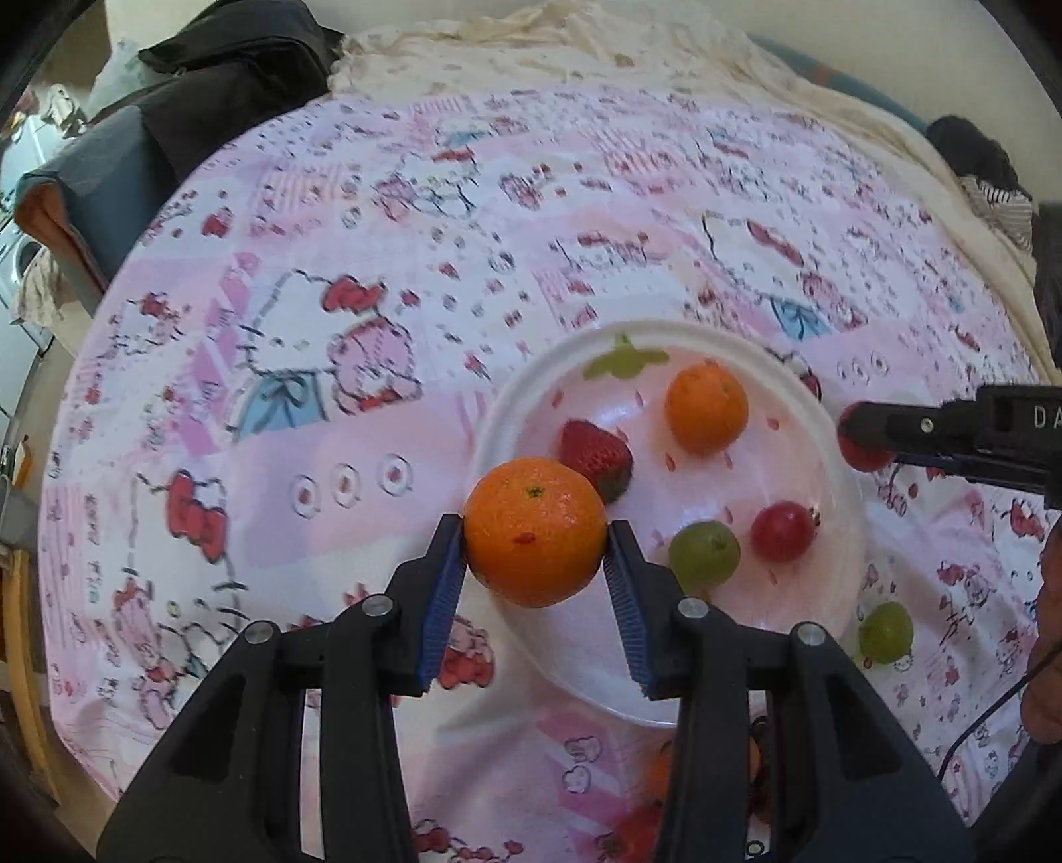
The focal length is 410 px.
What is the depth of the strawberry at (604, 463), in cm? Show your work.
Real span ≈ 3.9 cm
Endpoints: (564, 426), (628, 485)
Span in pixels = √((628 - 564)² + (485 - 426)²) = 87 px
Depth = focal length × real span / span in pixels = 410 × 3.9 / 87 = 18.4 cm
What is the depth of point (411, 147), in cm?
34.2
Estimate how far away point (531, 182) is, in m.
0.308
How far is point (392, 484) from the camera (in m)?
0.166
